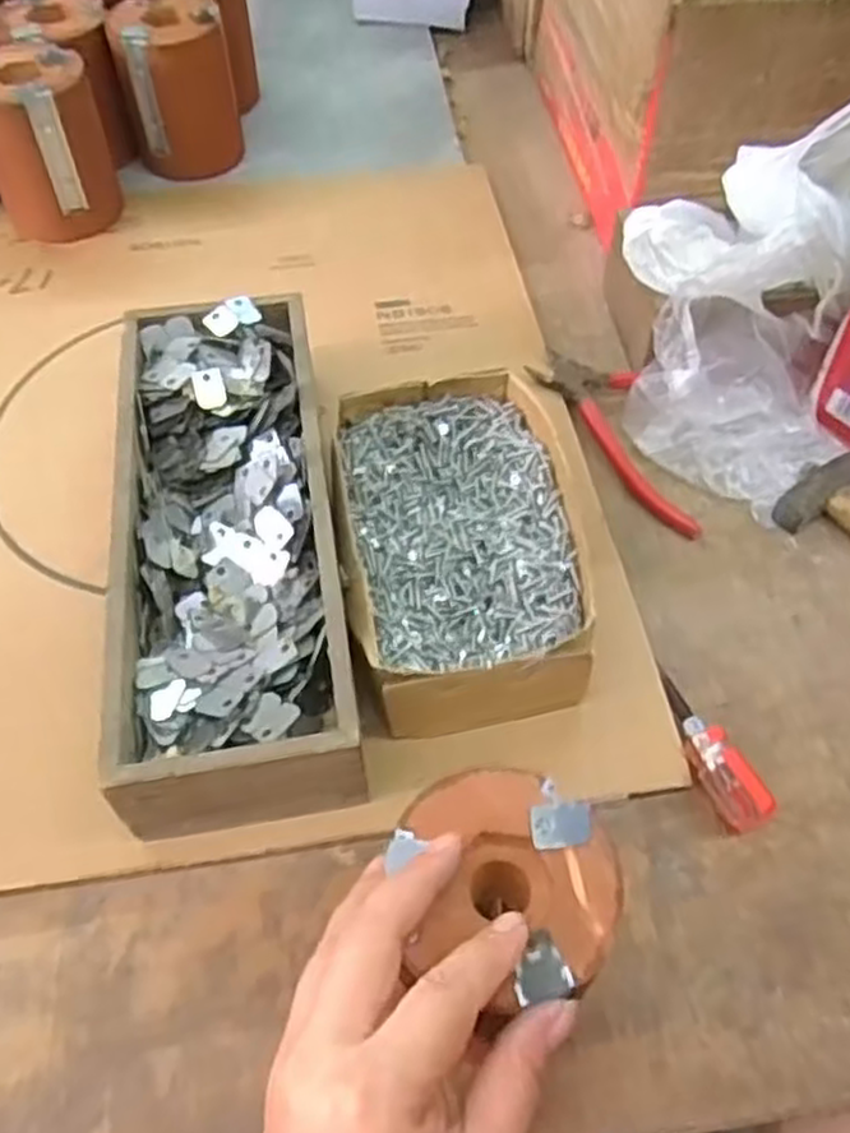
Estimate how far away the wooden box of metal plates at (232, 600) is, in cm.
44.8
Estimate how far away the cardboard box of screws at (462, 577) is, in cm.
45.2
